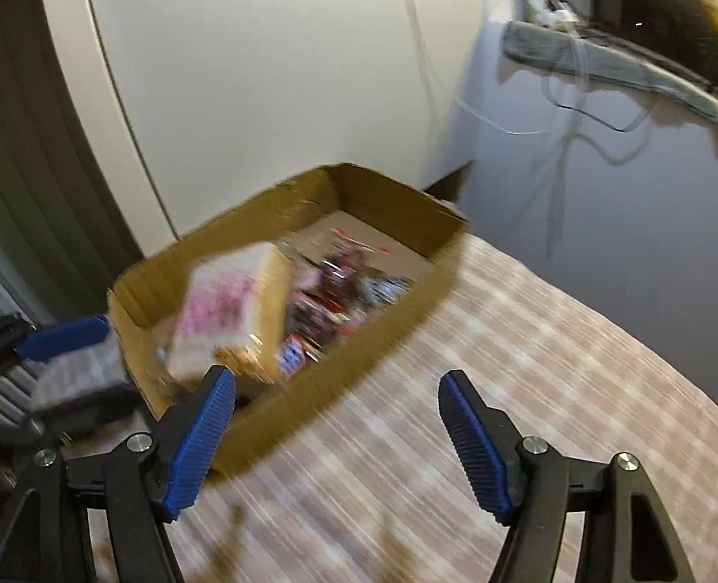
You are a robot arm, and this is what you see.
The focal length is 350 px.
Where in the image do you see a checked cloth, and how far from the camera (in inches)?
(502, 378), 9.4 inches
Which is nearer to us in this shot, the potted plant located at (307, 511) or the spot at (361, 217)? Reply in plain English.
I don't see any potted plant in this image.
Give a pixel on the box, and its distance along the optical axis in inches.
(388, 321), 9.0 inches
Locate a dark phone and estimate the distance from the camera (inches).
I don't see any dark phone in this image.
